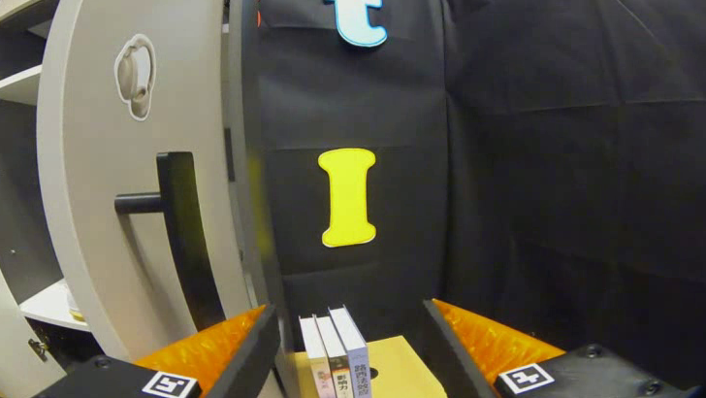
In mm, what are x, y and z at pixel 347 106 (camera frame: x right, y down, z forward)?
(-14, -298, 849)

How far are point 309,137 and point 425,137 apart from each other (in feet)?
1.201

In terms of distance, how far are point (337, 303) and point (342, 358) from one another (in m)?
0.464

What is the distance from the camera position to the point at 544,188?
65.9cm

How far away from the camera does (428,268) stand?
1018mm

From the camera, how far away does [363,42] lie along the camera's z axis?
82.4 cm

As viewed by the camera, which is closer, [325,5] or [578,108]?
[578,108]

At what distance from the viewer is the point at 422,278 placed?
101.7 centimetres

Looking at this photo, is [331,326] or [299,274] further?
[299,274]

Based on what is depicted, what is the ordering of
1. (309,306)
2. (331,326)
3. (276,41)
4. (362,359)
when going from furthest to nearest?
1. (309,306)
2. (276,41)
3. (331,326)
4. (362,359)

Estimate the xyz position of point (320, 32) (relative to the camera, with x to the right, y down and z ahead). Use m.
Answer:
(-0.093, -0.554, 0.793)

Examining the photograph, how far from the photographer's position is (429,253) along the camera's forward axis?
1009mm

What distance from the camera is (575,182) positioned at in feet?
1.881

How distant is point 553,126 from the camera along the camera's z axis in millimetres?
607

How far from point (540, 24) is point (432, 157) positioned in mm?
569

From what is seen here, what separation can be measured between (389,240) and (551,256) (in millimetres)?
484

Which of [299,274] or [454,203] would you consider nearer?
[299,274]

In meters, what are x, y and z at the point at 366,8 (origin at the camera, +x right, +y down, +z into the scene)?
(0.049, -0.685, 0.819)

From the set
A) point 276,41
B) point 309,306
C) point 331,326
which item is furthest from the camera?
point 309,306

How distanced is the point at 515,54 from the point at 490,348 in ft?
2.752

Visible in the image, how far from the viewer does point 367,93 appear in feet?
2.828

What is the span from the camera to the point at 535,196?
0.686 meters

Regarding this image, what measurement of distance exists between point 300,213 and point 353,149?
0.253 m
